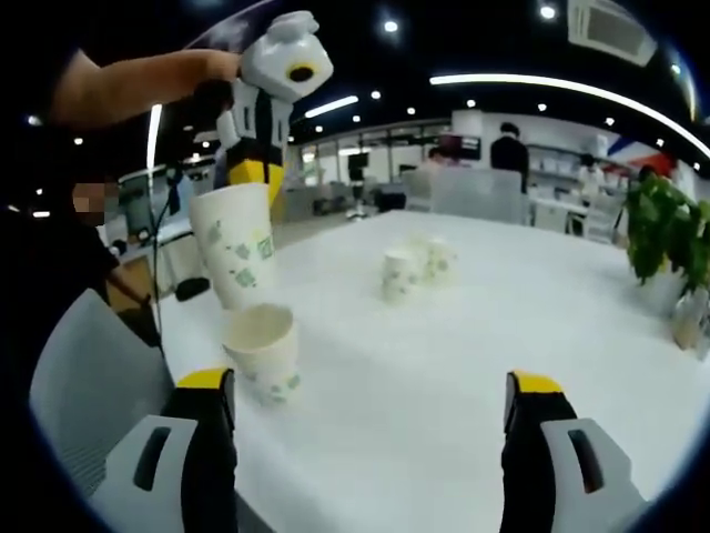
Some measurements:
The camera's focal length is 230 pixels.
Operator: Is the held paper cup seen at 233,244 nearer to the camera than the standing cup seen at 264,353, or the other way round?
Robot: held paper cup
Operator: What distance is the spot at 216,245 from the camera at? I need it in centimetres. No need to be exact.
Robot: 13
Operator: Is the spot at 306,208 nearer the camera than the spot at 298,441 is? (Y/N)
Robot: N
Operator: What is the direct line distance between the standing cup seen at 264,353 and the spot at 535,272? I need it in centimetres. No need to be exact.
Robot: 57
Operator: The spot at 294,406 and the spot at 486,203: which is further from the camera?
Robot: spot at 486,203
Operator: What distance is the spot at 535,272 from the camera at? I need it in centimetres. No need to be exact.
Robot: 45
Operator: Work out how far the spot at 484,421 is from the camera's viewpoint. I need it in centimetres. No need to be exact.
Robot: 17
